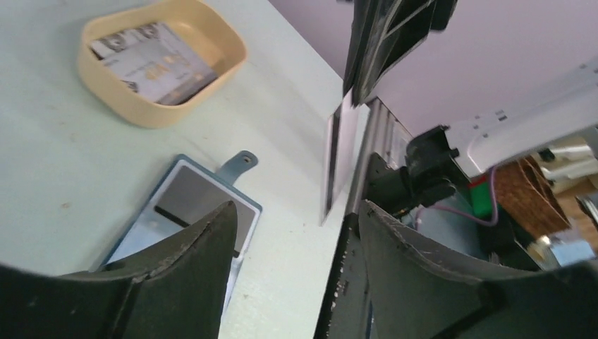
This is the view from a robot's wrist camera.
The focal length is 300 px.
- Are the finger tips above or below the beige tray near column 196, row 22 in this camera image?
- The finger tips appear below the beige tray near column 196, row 22 in the camera image.
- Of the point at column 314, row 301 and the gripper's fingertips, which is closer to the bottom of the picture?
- The point at column 314, row 301 is nearer the bottom of the picture than the gripper's fingertips.
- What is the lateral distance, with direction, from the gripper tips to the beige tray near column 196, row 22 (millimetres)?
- Just about 131 millimetres to the left.
